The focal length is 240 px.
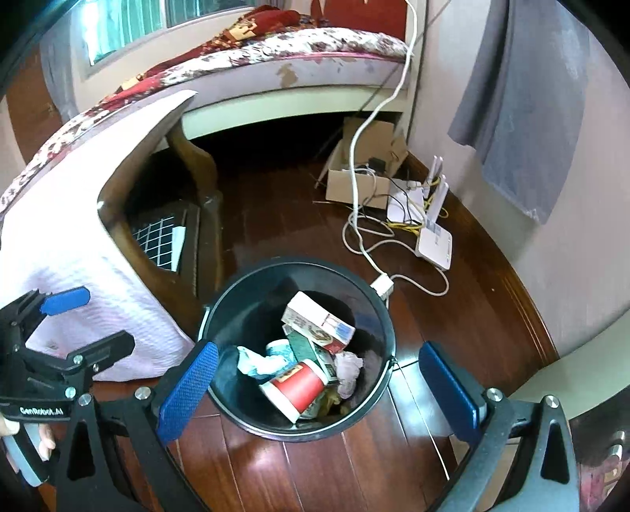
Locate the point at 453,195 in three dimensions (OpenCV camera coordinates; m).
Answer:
(0.462, -0.260, 0.701)

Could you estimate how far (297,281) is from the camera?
0.373 m

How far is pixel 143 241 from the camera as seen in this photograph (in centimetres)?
58.5

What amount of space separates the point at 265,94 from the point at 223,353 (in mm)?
692

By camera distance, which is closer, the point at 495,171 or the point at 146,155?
the point at 146,155

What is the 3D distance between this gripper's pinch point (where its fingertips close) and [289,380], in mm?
213

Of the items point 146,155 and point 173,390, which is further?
point 146,155

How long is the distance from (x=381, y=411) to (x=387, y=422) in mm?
28

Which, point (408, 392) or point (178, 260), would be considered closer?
point (408, 392)

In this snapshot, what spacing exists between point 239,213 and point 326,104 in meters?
0.466

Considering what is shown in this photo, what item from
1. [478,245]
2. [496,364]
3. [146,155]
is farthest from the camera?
[478,245]

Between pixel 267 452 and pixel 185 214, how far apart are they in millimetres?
675

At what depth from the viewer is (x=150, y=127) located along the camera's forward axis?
0.239m

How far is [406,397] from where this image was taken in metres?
0.436

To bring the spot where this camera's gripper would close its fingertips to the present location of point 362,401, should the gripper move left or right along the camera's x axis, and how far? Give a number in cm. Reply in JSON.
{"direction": "right", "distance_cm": 4.7}

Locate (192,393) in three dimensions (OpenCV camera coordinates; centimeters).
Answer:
(-5.4, 5.3, 8.5)

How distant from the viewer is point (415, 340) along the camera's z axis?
50.9 centimetres

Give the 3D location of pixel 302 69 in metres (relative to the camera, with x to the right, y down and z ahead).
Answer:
(-0.043, -0.591, 0.523)

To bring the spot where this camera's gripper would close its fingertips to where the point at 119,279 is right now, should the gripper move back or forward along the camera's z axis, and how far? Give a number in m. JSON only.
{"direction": "forward", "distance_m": 0.060}

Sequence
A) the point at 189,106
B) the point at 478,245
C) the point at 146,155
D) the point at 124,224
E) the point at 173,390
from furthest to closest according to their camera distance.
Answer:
the point at 478,245 > the point at 189,106 > the point at 146,155 > the point at 124,224 > the point at 173,390

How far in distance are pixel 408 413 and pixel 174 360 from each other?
474 mm

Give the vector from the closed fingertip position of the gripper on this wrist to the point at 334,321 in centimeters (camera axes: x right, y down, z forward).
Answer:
(2.5, 4.1, 24.5)

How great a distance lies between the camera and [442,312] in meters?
0.545

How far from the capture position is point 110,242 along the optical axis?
0.158 meters

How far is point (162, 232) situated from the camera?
606mm

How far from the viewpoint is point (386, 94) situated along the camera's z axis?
0.652 meters

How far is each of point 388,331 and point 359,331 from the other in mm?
98
